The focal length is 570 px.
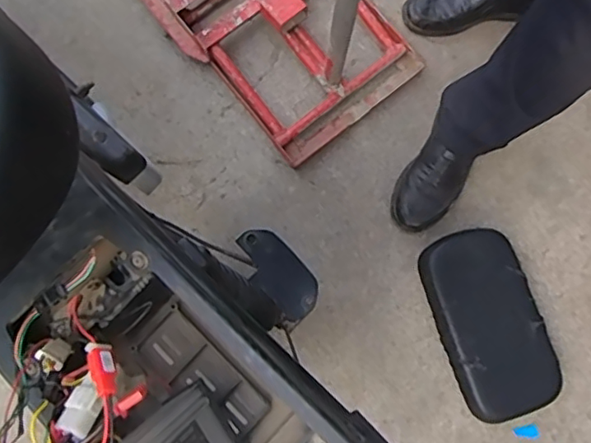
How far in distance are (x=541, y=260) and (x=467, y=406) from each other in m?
0.278

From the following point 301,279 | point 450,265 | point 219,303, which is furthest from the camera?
point 450,265

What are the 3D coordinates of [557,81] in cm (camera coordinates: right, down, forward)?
(35.2, -18.9, 77.2)

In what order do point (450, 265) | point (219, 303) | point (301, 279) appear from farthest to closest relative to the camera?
point (450, 265), point (301, 279), point (219, 303)

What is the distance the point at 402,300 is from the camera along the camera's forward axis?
100.3cm

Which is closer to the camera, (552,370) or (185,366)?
(185,366)

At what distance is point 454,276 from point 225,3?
2.087 feet

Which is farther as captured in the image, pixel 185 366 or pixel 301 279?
pixel 301 279

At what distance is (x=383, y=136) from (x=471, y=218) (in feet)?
0.691

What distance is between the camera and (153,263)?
1.429 ft

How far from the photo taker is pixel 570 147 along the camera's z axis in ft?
3.416

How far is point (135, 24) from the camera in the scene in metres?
1.008

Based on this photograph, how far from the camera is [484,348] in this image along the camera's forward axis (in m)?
0.940

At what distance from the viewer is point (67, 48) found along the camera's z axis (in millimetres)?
1010

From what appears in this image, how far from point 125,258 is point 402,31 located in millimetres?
783

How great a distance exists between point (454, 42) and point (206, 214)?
0.556m

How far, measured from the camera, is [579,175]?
1.037 m

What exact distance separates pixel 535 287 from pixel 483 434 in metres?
0.257

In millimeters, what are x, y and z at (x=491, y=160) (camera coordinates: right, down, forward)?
(345, -110, 1017)

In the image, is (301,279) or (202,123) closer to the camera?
(301,279)

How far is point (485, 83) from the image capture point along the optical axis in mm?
873

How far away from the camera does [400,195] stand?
0.984 metres

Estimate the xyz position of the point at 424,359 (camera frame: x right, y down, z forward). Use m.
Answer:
(0.216, 0.231, 0.996)
